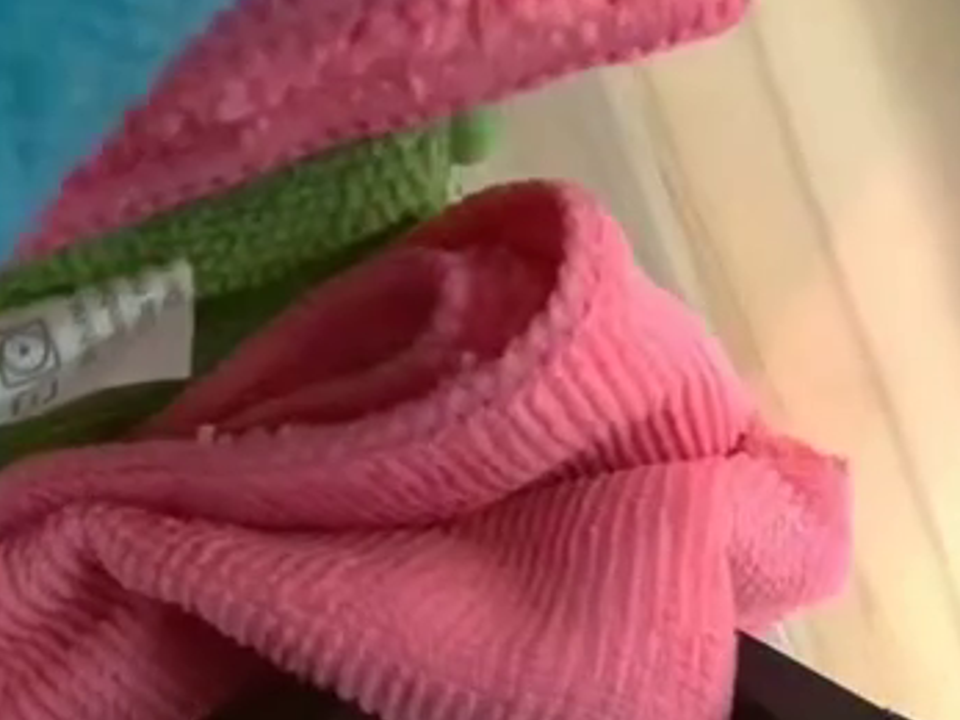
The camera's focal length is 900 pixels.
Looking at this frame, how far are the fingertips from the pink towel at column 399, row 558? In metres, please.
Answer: Something like 0.031 m.
